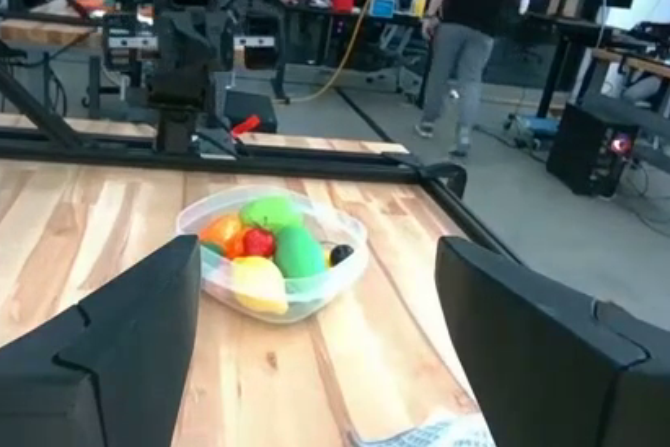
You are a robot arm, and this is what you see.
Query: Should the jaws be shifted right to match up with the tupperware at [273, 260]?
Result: no
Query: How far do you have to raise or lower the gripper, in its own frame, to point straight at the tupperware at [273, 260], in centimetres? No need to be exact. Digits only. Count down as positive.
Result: 19
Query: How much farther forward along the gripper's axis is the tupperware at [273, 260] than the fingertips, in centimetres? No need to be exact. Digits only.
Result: 32
